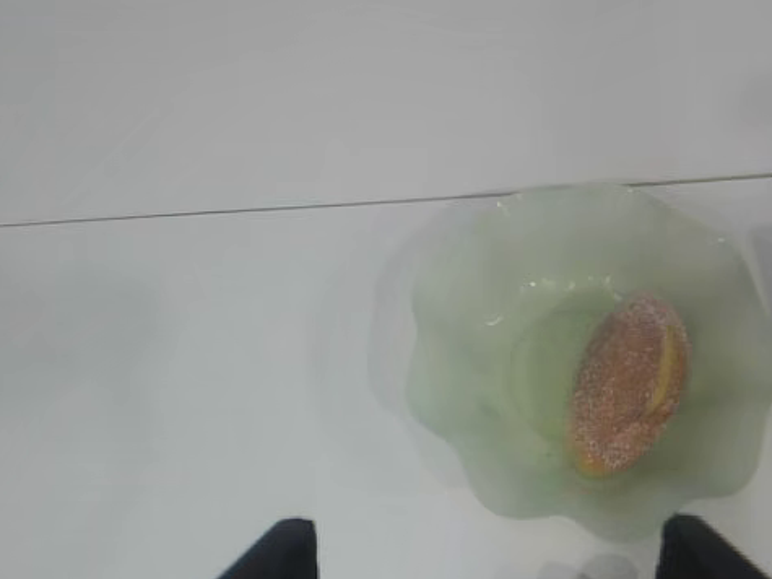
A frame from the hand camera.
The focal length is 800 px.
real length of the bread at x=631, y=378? Roughly 111 mm.
